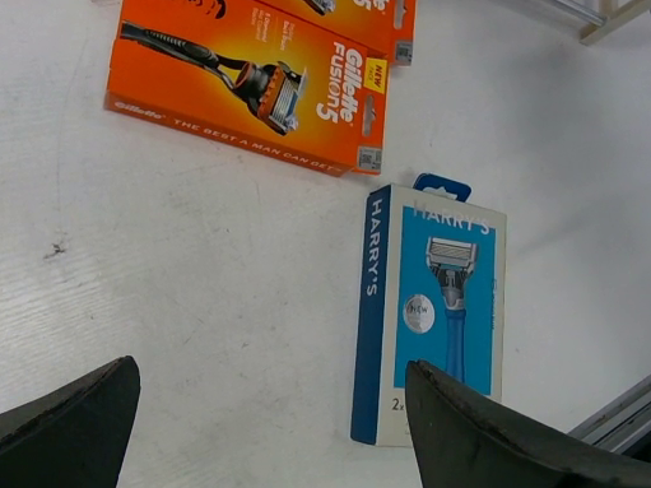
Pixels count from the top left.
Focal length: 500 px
Q: To hold on to the blue boxed pack with a single half-width crop, which side should I cut away, left or right?
Options: left | right
A: left
Q: From the camera's view, to sweep the blue boxed pack away from the gripper, do you sweep to the left?
Options: no | yes
A: no
